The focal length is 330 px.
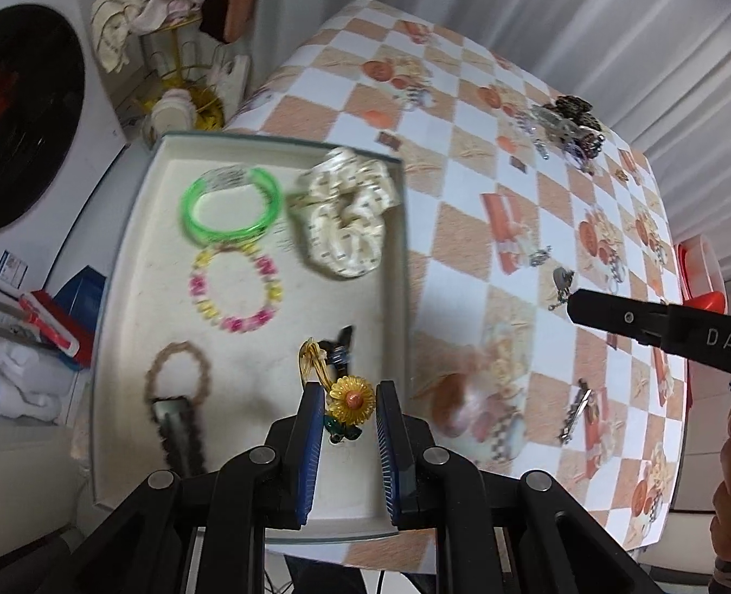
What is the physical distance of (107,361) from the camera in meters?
0.177

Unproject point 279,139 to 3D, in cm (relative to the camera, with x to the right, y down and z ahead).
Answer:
(-7.0, -13.0, 24.8)

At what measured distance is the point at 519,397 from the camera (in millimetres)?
273

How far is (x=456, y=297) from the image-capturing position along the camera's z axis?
285mm

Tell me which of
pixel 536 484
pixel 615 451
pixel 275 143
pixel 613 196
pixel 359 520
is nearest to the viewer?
pixel 536 484

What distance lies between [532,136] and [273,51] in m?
0.756

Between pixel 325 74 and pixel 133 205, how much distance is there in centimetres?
26.9

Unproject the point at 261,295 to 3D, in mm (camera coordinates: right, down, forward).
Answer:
(-75, -1, 233)

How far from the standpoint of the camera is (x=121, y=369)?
7.50 inches

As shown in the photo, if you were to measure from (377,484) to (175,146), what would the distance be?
12.55 inches

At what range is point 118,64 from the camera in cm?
48.1

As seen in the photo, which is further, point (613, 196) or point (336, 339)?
point (613, 196)

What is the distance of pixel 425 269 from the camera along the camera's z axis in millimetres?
285

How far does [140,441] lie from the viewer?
0.179 metres

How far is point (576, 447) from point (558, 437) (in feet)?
0.112

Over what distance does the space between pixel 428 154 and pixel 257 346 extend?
25.8 cm

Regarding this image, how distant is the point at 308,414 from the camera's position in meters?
0.095

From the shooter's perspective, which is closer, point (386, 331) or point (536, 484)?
point (536, 484)

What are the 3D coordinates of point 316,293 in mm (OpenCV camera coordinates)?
(-36, -2, 246)

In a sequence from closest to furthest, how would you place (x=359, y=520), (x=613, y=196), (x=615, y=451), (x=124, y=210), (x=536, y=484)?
(x=536, y=484) < (x=359, y=520) < (x=615, y=451) < (x=613, y=196) < (x=124, y=210)

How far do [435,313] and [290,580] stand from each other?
31.30 inches

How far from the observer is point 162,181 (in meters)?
0.240
